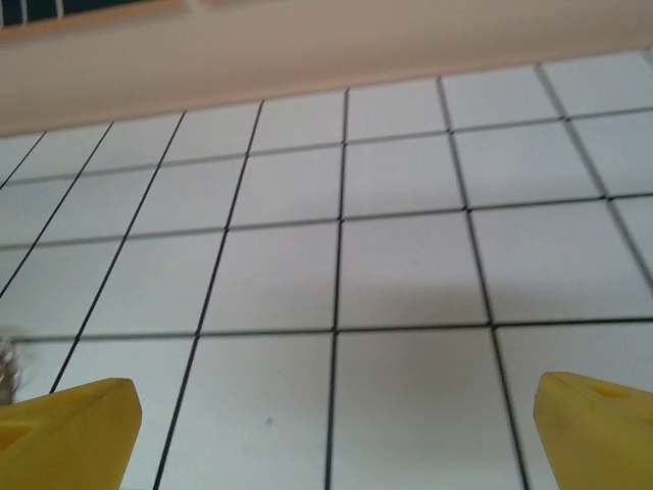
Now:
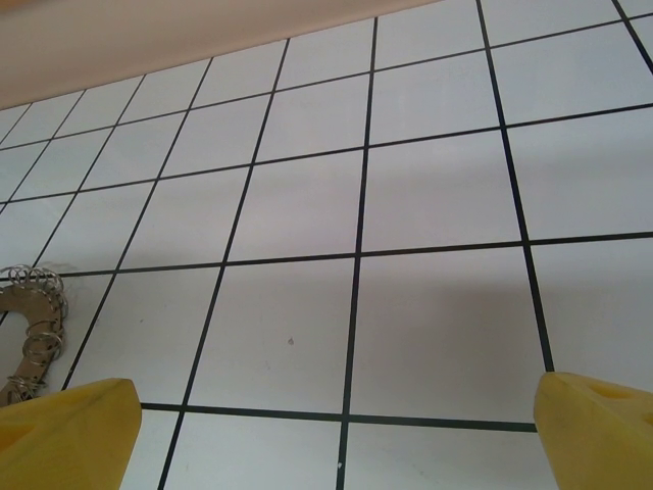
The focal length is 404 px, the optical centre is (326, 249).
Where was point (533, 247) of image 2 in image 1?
[497, 330]
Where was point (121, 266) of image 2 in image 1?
[83, 333]
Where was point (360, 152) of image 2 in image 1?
[334, 224]
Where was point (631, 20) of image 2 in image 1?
[571, 120]
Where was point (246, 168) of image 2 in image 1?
[220, 234]
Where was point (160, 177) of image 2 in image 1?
[128, 235]
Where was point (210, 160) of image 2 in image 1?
[182, 221]
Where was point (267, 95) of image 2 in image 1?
[241, 157]
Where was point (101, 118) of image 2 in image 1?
[63, 166]
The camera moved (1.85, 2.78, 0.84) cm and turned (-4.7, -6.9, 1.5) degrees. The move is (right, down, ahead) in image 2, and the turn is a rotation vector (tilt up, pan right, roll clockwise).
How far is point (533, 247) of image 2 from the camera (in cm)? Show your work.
Match in image 1: (497, 330)
Lens distortion: small
Corrected for the turn = (497, 330) rotated by (4.7, 6.9, -1.5) degrees = (557, 295)
Parallax in y = 295 − 247 = 48 px
Pixels from centre = 295 − 249 = 46 px
Depth = (focal length × move down − pixels from centre × move ahead) ÷ parallax = (404 × 2.78 − 46 × 0.84) ÷ 48 = (1123.12 − 38.64) ÷ 48 = 1084.48 ÷ 48 = 22.6 cm
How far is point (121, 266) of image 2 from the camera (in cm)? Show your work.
Match in image 1: (83, 333)
Lens distortion: small
Corrected for the turn = (83, 333) rotated by (4.7, 6.9, -1.5) degrees = (149, 300)
Parallax in y = 300 − 266 = 34 px
Pixels from centre = 300 − 249 = 51 px
Depth = (focal length × move down − pixels from centre × move ahead) ÷ parallax = (404 × 2.78 − 51 × 0.84) ÷ 34 = (1123.12 − 42.84) ÷ 34 = 1080.28 ÷ 34 = 31.8 cm
